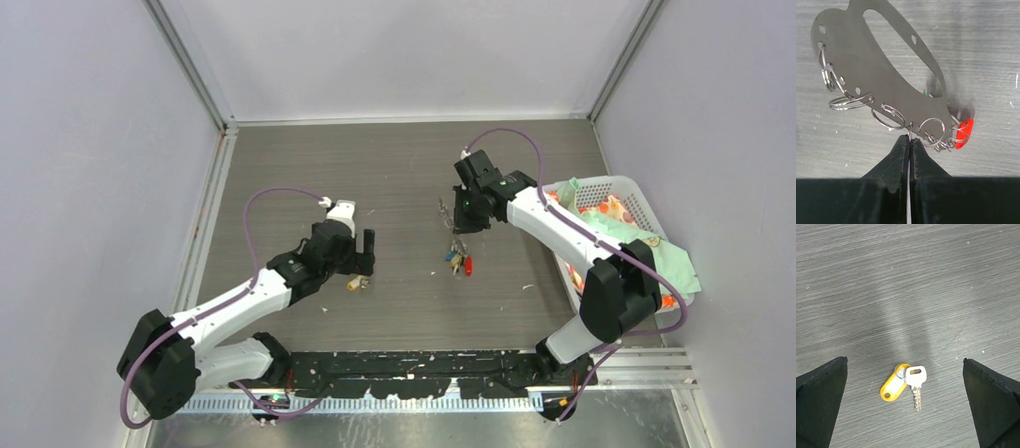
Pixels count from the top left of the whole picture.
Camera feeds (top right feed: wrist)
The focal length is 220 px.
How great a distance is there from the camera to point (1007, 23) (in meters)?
0.20

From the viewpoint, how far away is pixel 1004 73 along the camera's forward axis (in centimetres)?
21.7

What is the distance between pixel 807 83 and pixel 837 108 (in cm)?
5.0

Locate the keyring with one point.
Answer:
[869, 73]

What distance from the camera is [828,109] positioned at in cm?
29.2

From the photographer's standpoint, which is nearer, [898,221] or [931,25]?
[898,221]

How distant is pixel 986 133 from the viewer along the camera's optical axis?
0.25 metres

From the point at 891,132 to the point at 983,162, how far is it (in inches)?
4.81

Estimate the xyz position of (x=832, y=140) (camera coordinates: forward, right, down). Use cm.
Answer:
(31.3, -10.7, 4.1)

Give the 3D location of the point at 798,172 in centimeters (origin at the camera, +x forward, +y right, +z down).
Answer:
(36.2, -18.2, 10.0)

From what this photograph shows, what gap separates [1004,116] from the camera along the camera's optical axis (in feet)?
0.77

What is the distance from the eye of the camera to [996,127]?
0.24m

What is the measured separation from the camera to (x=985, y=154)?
261 millimetres

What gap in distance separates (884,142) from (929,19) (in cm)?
16.1

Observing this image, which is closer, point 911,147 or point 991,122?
point 911,147

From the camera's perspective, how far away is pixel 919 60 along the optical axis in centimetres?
23.4

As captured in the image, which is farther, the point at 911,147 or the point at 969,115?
the point at 969,115

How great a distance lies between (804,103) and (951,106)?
7.72 inches
